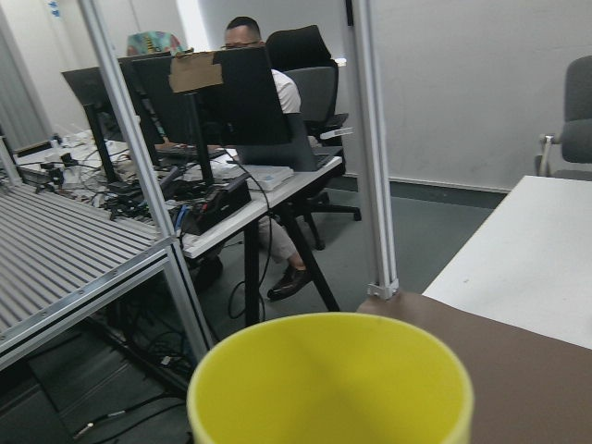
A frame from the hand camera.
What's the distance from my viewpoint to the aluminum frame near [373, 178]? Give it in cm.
about 55.8 cm
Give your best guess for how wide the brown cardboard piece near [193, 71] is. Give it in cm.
about 10.4 cm
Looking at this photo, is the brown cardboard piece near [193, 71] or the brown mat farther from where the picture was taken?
the brown cardboard piece
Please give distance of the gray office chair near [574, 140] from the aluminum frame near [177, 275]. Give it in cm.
about 165.6 cm
